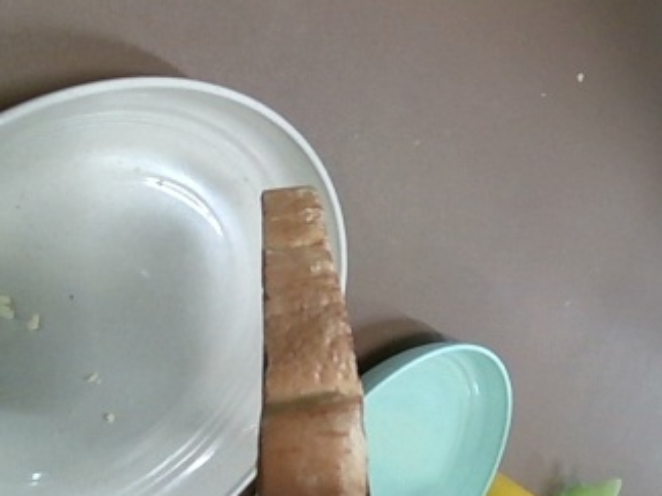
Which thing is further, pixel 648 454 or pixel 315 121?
pixel 648 454

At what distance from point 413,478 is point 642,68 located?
0.993 feet

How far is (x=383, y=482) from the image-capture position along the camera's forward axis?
47.6 centimetres

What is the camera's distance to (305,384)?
0.140 m

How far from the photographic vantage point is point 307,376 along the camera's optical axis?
0.142 metres

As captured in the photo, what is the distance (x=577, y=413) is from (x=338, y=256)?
15.31 inches

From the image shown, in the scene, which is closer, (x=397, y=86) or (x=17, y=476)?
(x=17, y=476)

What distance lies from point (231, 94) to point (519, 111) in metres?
0.215

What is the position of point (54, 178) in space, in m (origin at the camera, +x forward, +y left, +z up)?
(0.247, 0.085, 0.022)

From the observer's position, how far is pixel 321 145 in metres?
0.335

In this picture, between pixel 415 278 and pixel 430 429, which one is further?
pixel 430 429

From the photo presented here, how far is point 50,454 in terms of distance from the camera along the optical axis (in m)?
0.289

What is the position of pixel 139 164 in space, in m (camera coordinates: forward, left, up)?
(0.266, 0.063, 0.028)

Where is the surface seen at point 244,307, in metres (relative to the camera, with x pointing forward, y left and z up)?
(0.326, 0.035, -0.024)

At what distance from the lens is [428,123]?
376 millimetres

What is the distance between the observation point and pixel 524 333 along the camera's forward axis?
1.757 ft

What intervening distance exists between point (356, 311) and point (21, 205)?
19.1cm

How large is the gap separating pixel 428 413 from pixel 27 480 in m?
0.251

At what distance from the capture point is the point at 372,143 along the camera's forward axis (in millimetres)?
356

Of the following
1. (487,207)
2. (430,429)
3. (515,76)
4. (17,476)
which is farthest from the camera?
(430,429)

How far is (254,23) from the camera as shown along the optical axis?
28.7 centimetres

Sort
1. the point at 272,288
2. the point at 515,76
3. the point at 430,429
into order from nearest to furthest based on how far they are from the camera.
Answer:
1. the point at 272,288
2. the point at 515,76
3. the point at 430,429
